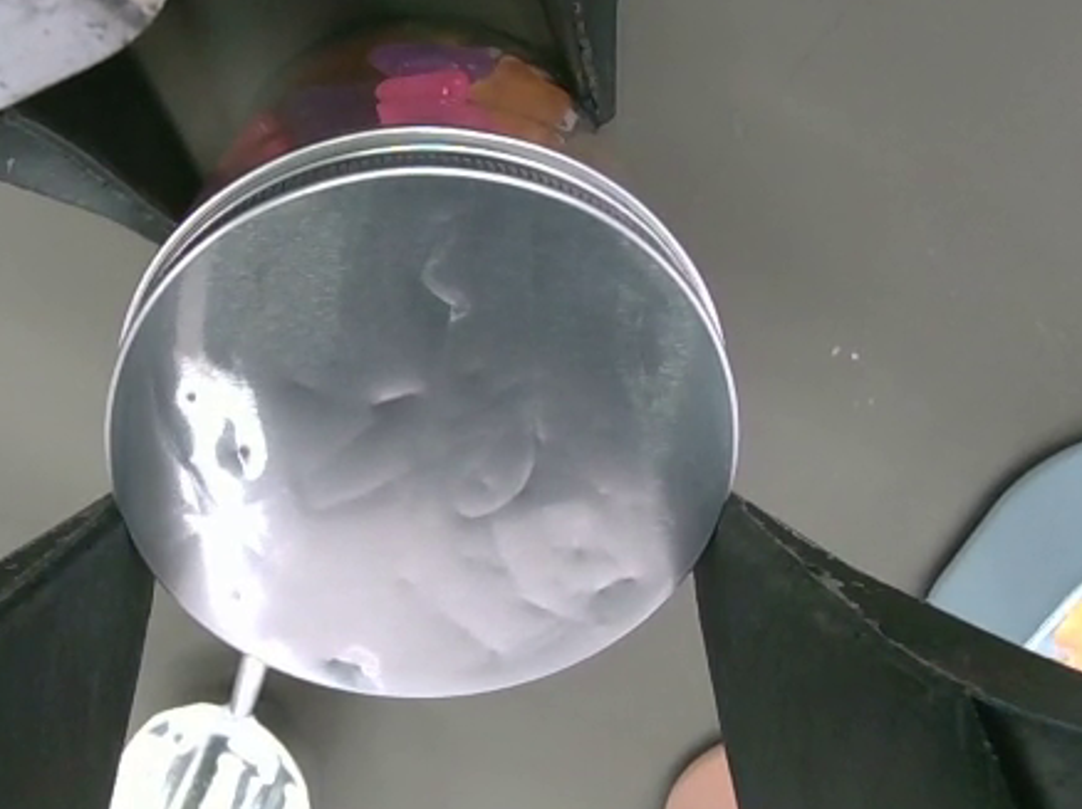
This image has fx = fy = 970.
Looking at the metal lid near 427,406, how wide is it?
~7.7 centimeters
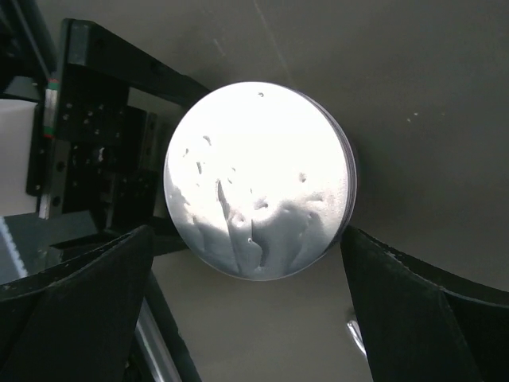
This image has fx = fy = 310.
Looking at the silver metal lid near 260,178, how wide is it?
~8.4 centimeters
